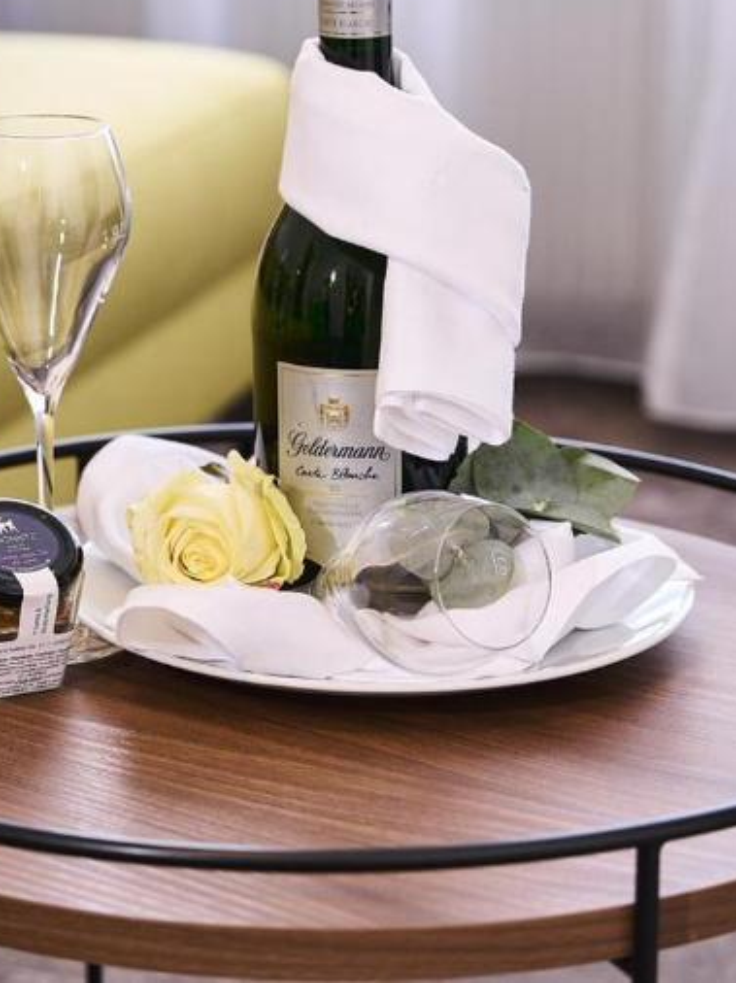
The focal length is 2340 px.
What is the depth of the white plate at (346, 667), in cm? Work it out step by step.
Endpoints: (80, 620), (673, 632)
True span ≈ 24.2 cm
Span in pixels = √((673 - 80)² + (632 - 620)²) = 593 px
Depth = focal length · true span / span in pixels = 2340 · 24.2 / 593 = 95.5 cm
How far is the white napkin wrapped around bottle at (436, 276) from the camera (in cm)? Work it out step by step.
Endpoints: (418, 68), (381, 442)
True span ≈ 15.5 cm
Span in pixels = √((418 - 381)² + (442 - 68)²) = 376 px
Depth = focal length · true span / span in pixels = 2340 · 15.5 / 376 = 96.5 cm
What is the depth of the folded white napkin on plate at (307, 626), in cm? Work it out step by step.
Endpoints: (76, 505), (686, 619)
True span ≈ 25.0 cm
Span in pixels = √((686 - 76)² + (619 - 505)²) = 621 px
Depth = focal length · true span / span in pixels = 2340 · 25.0 / 621 = 94.2 cm
